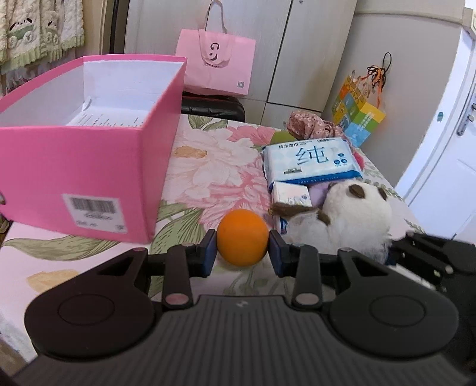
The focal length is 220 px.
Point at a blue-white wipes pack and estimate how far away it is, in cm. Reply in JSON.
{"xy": [311, 163], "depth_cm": 26.4}
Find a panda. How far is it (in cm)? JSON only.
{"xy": [354, 217], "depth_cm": 19.1}
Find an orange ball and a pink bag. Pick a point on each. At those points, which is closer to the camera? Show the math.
Orange ball: at (242, 237), depth ≈ 12.9 cm
Pink bag: at (216, 65), depth ≈ 76.0 cm
Compare the depths: 12.9 < 76.0
Closer: orange ball
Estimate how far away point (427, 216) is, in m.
0.725
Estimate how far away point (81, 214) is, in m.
0.136
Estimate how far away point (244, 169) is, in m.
0.293
